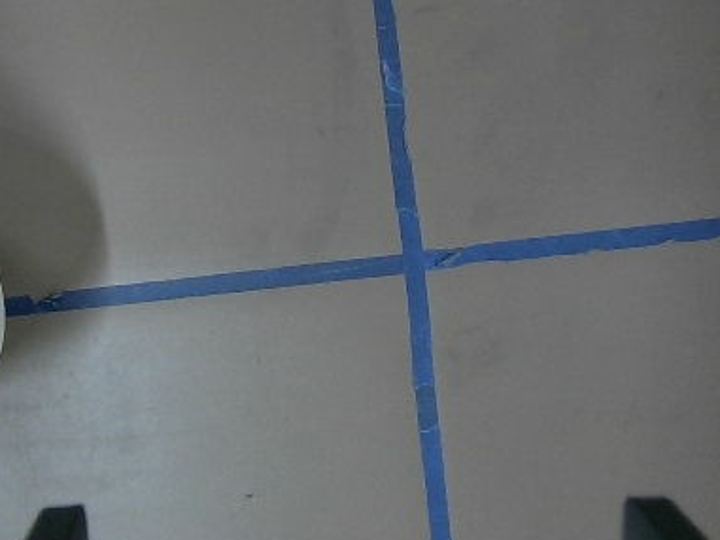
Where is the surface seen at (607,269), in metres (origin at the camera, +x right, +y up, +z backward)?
(0.118, 0.001, -0.436)

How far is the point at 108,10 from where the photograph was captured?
40.5 cm

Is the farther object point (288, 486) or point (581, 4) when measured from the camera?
point (288, 486)

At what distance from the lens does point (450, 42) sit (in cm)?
41.4

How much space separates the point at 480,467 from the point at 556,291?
95 millimetres

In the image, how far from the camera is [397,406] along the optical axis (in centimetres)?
44.4

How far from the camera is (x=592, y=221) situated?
43.2cm

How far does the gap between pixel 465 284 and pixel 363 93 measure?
10.5 centimetres

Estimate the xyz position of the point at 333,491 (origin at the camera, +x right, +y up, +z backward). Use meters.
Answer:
(-0.014, -0.111, -0.450)

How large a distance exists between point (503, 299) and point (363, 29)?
0.15 metres

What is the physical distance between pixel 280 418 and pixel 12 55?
0.22 meters

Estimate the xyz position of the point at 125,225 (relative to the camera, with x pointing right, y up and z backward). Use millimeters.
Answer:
(-115, 22, -423)

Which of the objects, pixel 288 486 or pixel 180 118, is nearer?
pixel 180 118

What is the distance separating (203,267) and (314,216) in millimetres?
60

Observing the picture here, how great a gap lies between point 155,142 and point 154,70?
1.36 inches

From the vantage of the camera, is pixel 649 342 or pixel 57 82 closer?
pixel 57 82

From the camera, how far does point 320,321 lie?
0.43 metres

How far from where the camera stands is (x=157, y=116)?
415 mm

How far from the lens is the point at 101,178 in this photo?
41.9 cm

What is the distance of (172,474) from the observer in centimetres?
44.6

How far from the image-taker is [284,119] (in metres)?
0.42
